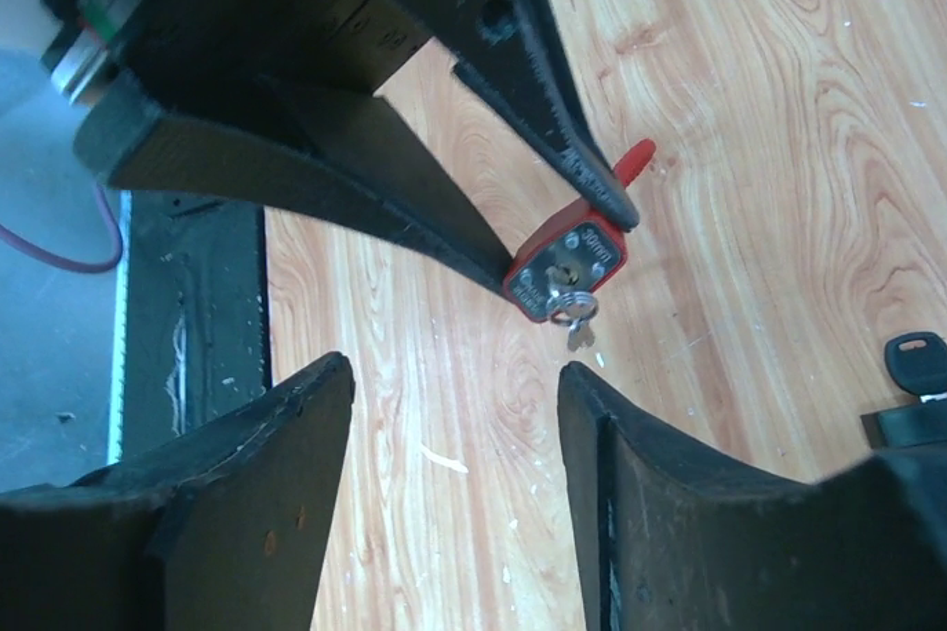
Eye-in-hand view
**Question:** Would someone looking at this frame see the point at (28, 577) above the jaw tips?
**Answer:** No.

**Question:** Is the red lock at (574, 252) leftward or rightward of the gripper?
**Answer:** Right for the red lock at (574, 252).

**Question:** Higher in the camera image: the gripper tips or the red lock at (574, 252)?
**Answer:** The red lock at (574, 252) is higher in the camera image.

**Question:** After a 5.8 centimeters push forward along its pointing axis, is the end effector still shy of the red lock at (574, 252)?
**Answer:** No.

